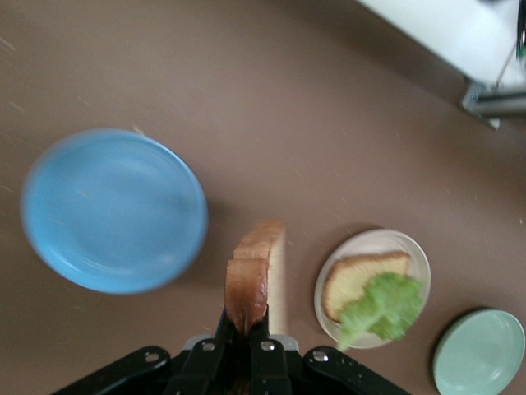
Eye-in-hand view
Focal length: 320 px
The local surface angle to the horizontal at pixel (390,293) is 20°.
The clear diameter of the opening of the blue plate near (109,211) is 189 mm.
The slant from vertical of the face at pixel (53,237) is 57°.
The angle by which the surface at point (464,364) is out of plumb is 89°.
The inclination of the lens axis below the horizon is 72°.
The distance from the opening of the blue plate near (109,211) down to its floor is 18 mm.
